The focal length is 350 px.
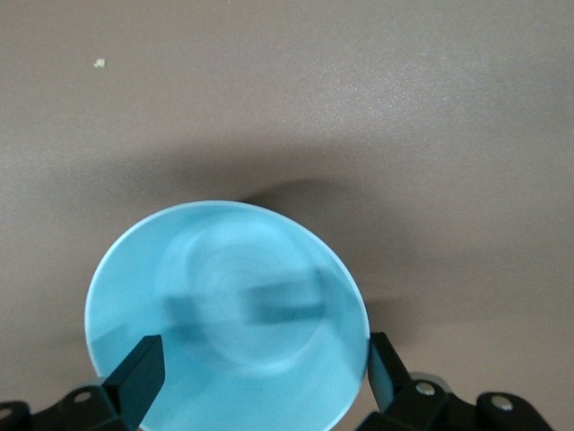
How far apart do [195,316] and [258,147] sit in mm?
97

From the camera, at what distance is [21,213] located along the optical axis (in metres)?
0.187

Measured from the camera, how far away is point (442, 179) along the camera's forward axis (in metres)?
0.165

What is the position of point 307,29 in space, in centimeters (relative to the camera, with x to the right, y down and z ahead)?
(0.8, -8.5, 15.6)

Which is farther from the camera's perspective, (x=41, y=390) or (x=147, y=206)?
(x=41, y=390)

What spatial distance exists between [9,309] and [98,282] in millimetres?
101

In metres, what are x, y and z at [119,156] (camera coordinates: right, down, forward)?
(-0.086, -0.031, 0.176)

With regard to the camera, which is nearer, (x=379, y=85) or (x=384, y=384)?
(x=384, y=384)

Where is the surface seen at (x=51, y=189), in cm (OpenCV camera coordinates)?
(-12.7, -1.4, 18.3)

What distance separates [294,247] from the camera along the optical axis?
0.175 m

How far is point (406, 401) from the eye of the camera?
100mm

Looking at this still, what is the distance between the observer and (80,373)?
0.677 ft

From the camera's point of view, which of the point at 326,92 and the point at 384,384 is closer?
the point at 384,384

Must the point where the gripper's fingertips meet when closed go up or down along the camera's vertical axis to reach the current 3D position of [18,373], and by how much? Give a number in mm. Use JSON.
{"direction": "down", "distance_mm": 35}

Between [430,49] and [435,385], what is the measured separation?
0.447ft

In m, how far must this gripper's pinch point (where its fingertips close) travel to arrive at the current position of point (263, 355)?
0.030

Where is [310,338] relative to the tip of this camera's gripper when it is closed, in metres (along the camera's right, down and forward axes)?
(0.022, 0.005, 0.020)

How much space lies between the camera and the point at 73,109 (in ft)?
0.567

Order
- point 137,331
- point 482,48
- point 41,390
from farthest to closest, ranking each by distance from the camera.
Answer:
point 41,390, point 137,331, point 482,48

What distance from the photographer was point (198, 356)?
18.8 cm

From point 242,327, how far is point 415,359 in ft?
0.312

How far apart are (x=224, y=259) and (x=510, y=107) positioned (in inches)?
6.07

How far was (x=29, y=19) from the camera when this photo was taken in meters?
0.166

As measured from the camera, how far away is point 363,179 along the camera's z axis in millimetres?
168

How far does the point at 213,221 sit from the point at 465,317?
13.8cm

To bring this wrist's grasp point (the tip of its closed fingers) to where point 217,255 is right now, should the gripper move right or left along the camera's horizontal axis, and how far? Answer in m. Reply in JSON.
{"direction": "left", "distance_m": 0.026}

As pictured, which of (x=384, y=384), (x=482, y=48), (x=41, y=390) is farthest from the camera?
(x=41, y=390)
